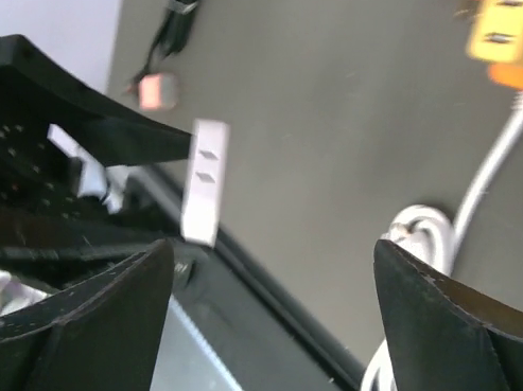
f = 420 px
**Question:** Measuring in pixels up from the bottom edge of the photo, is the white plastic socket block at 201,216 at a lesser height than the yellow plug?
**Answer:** yes

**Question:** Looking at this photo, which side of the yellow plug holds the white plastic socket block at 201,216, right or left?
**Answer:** left

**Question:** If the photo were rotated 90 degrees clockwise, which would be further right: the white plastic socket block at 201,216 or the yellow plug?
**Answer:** the yellow plug

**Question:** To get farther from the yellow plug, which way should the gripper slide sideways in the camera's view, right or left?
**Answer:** left

